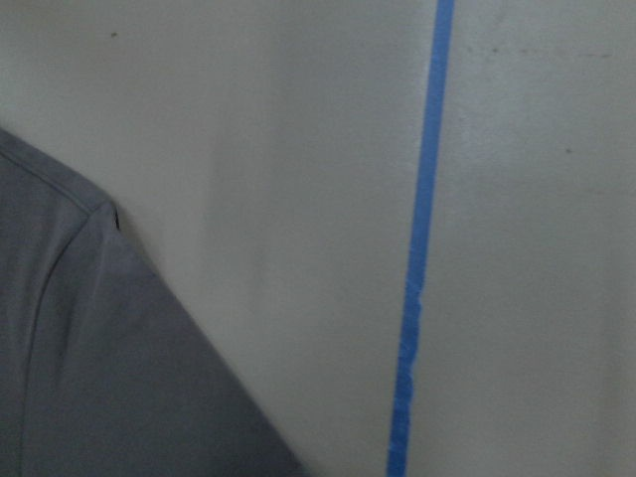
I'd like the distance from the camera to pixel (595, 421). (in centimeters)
22.6 cm.
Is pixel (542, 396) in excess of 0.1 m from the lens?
Yep.
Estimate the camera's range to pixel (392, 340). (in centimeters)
24.6 cm.
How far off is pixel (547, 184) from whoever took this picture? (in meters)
0.246 m.
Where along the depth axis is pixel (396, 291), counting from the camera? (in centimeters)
25.0 cm.
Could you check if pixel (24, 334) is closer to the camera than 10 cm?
Nope.
